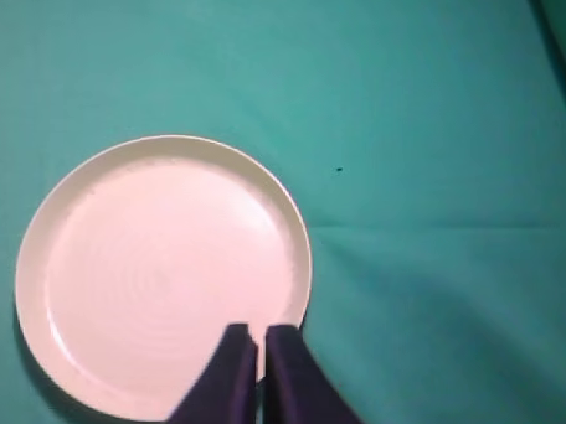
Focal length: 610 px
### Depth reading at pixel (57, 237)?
0.41m

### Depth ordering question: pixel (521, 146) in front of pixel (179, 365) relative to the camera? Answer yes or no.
no

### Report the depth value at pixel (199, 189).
0.43m

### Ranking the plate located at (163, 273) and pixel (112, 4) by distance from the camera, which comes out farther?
pixel (112, 4)

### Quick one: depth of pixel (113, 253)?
0.41m

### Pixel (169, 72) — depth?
0.47m

